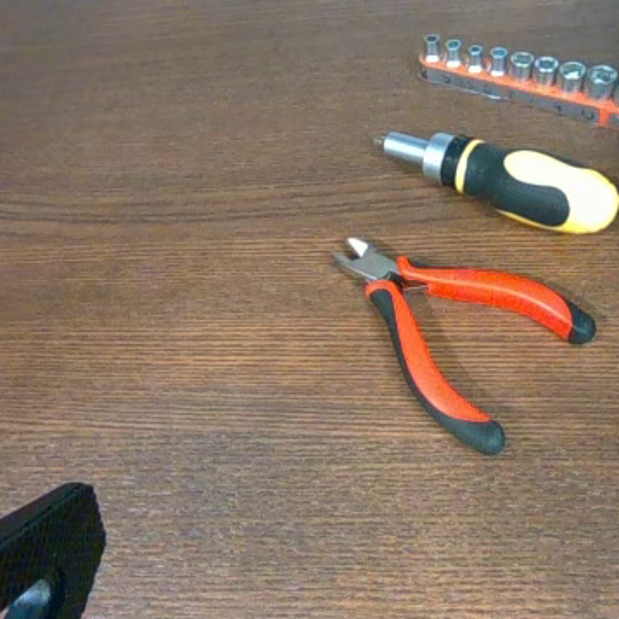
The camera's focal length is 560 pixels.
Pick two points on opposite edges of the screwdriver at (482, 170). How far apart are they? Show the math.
True span ≈ 11.1 cm
Edge pixels: (386, 137), (615, 216)
Apparent span = √((615 - 386)² + (216 - 137)²) = 242 px
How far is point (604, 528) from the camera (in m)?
0.182
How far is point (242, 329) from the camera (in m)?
0.240
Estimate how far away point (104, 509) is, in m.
0.205
